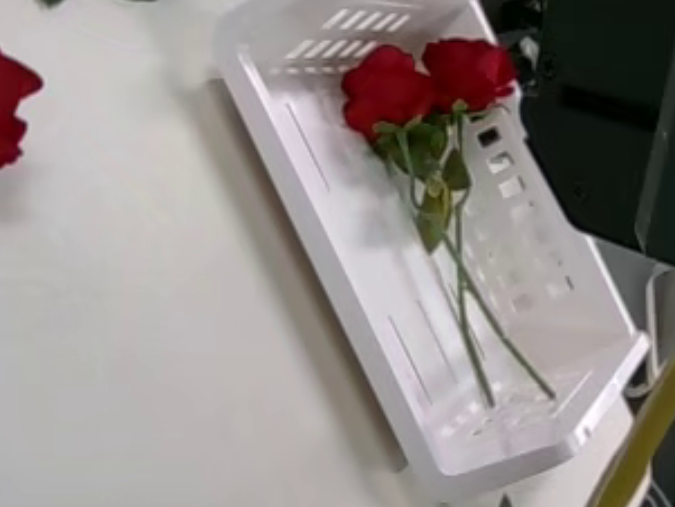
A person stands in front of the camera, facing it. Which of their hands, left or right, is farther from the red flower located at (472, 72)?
Right.
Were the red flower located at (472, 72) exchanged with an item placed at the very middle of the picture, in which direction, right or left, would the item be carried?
Right.
